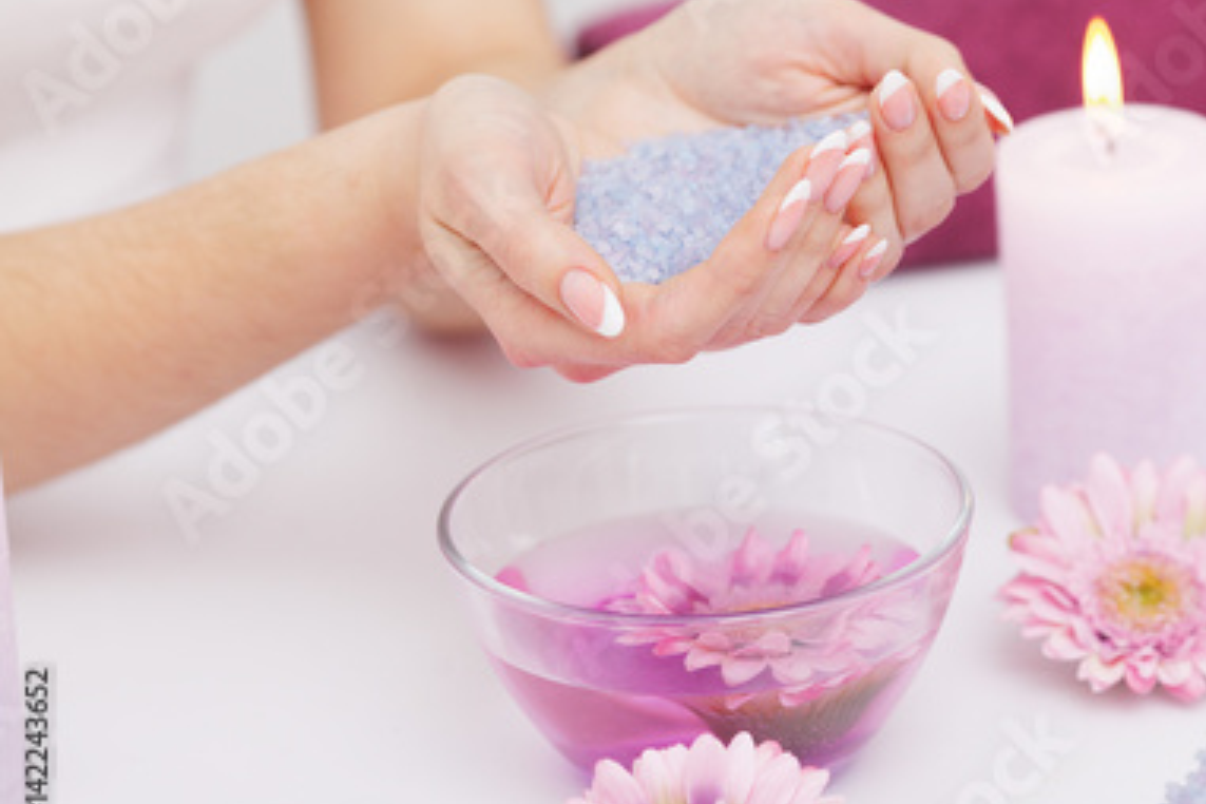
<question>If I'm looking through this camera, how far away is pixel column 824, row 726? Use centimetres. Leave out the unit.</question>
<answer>103.0</answer>
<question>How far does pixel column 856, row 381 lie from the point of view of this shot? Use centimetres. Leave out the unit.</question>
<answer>128.2</answer>
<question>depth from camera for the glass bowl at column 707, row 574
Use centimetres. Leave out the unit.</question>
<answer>106.7</answer>
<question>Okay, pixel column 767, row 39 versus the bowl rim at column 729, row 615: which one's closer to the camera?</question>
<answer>bowl rim at column 729, row 615</answer>
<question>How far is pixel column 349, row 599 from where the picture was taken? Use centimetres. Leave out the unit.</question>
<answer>116.0</answer>
